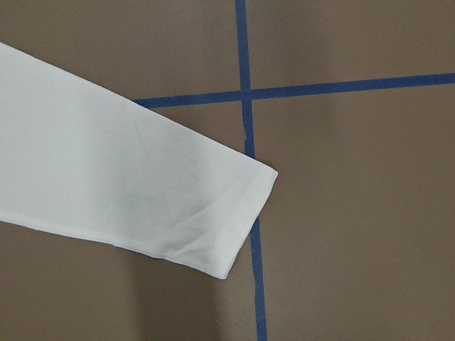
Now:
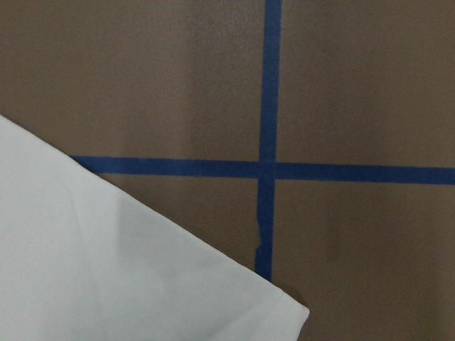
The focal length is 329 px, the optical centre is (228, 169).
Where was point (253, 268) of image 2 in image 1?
[244, 153]
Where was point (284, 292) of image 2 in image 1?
[262, 163]
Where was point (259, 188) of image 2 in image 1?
[242, 106]
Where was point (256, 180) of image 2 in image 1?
[240, 101]
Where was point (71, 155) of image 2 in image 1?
[132, 99]
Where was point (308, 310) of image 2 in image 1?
[276, 172]
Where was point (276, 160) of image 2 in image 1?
[251, 88]
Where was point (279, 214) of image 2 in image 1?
[256, 120]
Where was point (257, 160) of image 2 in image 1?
[240, 89]
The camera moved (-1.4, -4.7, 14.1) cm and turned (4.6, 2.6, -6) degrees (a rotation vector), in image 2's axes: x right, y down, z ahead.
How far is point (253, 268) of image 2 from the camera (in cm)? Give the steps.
Same point in image 1: (244, 153)
Lens distortion: small
Without the rotation = (244, 153) rotated by (-4.6, -2.6, 6) degrees = (229, 180)
Shift in y = 180 - 268 = -88 px
Pixels from centre = 180 - 169 = 11 px
Depth = (focal length × move down - pixels from centre × move ahead) / shift = (329 × (-4.7) - 11 × 14.1) / (-88) = (-1546.3 - 155.1) / (-88) = -1701.4 / (-88) = 19.3 cm
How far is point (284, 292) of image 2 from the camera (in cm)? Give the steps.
Same point in image 1: (262, 163)
Lens distortion: small
Without the rotation = (262, 163) rotated by (-4.6, -2.6, 6) degrees = (246, 192)
Shift in y = 192 - 292 = -100 px
Pixels from centre = 192 - 169 = 23 px
Depth = (focal length × move down - pixels from centre × move ahead) / shift = (329 × (-4.7) - 23 × 14.1) / (-100) = (-1546.3 - 324.3) / (-100) = -1870.6 / (-100) = 18.7 cm
